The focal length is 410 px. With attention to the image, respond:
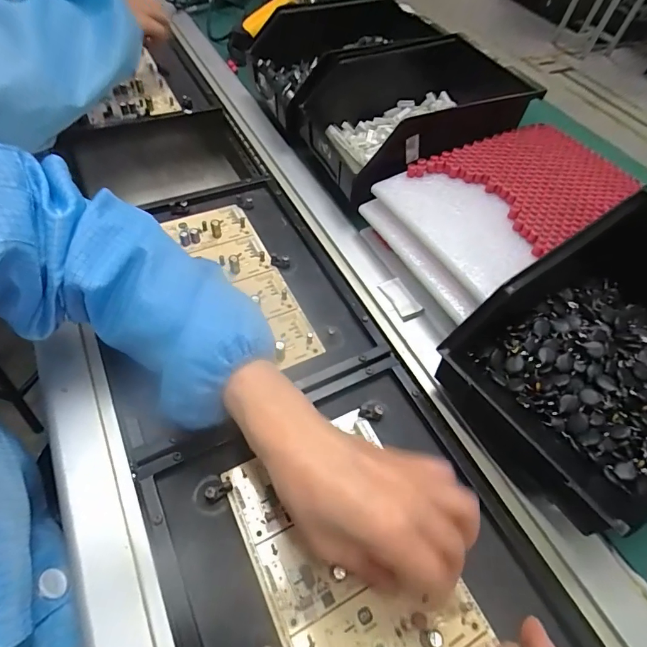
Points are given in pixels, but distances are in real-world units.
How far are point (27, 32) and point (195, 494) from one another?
1.611 ft

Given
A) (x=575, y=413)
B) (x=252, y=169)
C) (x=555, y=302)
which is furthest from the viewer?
(x=252, y=169)

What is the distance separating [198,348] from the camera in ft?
0.808

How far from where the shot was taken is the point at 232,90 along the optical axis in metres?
0.602

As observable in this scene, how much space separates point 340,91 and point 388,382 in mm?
359

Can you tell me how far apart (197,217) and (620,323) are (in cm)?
42.1

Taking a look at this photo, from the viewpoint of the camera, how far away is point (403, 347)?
391 millimetres

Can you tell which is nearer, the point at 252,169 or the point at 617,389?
the point at 617,389

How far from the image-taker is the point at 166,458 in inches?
12.15

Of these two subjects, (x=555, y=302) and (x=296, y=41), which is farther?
(x=296, y=41)

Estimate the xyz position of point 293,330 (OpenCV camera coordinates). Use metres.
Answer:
(-0.029, 0.006, 0.393)

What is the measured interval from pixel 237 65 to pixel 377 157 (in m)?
0.377

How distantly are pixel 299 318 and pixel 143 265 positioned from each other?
0.163m

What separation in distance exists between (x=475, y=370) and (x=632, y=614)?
0.185m

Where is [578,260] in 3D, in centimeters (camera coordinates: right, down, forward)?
(20.8, -5.1, 34.0)

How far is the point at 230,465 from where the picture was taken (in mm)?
319

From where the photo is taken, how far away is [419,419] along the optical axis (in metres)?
0.356

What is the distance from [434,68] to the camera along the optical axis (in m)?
0.531

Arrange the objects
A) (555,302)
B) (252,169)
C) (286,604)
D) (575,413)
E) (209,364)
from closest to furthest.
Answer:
(209,364)
(286,604)
(575,413)
(555,302)
(252,169)

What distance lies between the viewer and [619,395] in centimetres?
31.9

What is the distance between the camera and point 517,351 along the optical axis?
0.344 m

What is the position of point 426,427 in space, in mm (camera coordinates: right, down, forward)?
(87, 87, 353)

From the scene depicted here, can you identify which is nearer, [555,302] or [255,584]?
[255,584]
